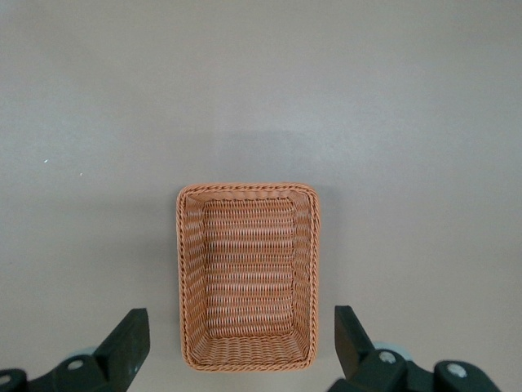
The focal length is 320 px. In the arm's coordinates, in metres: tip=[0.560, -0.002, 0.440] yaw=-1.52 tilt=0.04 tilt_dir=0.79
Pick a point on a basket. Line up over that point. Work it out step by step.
Basket: at (249, 278)
Spot straight below the gripper: (261, 209)
Error right in the image: about -0.026 m
Error up in the image: about -0.132 m
Image right, in the arm's axes = (cos(yaw), sin(yaw)) = (cos(-1.52), sin(-1.52)) = (0.051, -0.999)
Image up, in the arm's axes = (-sin(yaw), cos(yaw)) = (0.999, 0.051)
Move = error right * image right + error up * image up = -0.026 * (0.051, -0.999) + (-0.132) * (0.999, 0.051) = (-0.133, 0.019) m
Target = tip + move = (0.560, -0.002) + (-0.133, 0.019) = (0.427, 0.017) m
Distance to move = sqrt((-0.133)^2 + 0.019^2) = 0.134 m
Lined up to begin with (within 0.02 m)? 0.134 >= 0.02, so no
